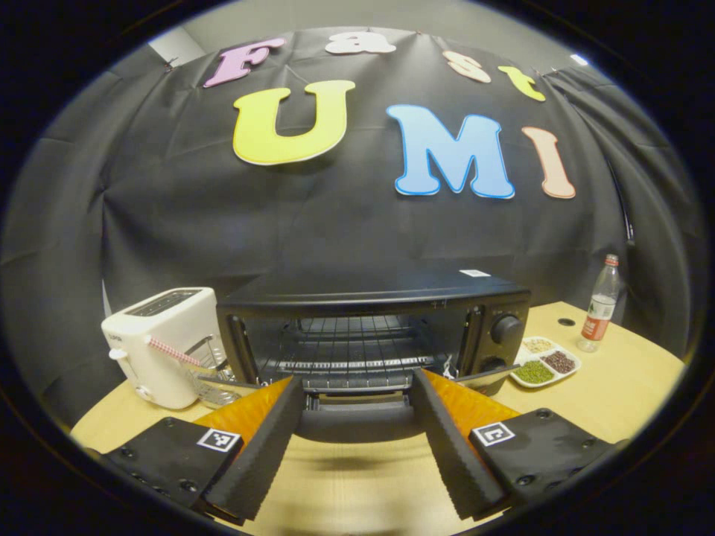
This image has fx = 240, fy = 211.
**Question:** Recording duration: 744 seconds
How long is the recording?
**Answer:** The recording is 744 seconds long.

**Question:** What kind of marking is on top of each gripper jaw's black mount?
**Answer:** A square black-and-white marker

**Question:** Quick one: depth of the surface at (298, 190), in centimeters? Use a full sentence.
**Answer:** From the lens, the surface at (298, 190) is about 51 cm away.

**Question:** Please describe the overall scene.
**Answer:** A two-jawed gripper reaches over a light wooden table towards a black oven with a wire rack inside. A white appliance stands to the left, with a divided dish of small foods and a bottle to the right. Colourful letters hang on a black cloth backdrop behind them.

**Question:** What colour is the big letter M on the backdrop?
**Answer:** Light blue

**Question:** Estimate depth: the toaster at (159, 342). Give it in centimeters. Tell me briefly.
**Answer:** The toaster at (159, 342) sits 21 cm from the camera.

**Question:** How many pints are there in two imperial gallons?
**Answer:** There are 16 pints in two imperial gallons.

